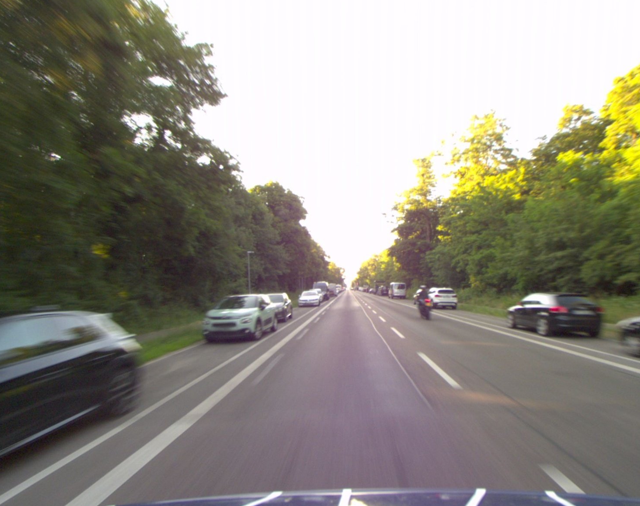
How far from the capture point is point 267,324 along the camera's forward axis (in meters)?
13.5

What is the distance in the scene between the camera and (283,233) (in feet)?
198

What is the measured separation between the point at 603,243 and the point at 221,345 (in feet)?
63.6

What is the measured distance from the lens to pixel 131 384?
5.32 metres

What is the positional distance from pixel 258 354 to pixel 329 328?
19.7ft

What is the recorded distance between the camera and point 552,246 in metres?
23.8

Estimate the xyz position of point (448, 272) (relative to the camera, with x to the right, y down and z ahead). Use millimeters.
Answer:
(15486, 2407, 46114)

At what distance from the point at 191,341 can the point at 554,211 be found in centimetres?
2252

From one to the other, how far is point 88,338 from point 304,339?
8636mm

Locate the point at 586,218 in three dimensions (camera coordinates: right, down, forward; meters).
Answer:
(15.65, -2.02, 22.34)

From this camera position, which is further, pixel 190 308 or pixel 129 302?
pixel 190 308

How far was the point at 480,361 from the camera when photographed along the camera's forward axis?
8317 millimetres

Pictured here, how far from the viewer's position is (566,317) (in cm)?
1118

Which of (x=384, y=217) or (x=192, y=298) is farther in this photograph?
(x=384, y=217)

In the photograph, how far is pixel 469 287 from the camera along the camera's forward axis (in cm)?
4496

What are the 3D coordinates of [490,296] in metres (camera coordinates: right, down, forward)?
(15.79, 4.03, 35.22)

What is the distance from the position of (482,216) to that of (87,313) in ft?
100.0

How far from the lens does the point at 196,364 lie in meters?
9.55

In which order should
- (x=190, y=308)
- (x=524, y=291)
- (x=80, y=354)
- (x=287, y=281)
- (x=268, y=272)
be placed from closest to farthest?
(x=80, y=354) → (x=190, y=308) → (x=524, y=291) → (x=268, y=272) → (x=287, y=281)

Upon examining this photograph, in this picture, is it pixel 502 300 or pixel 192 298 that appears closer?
pixel 192 298

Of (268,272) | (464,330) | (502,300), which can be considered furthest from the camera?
(268,272)

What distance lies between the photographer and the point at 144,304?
2142cm

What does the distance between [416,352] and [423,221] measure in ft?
191
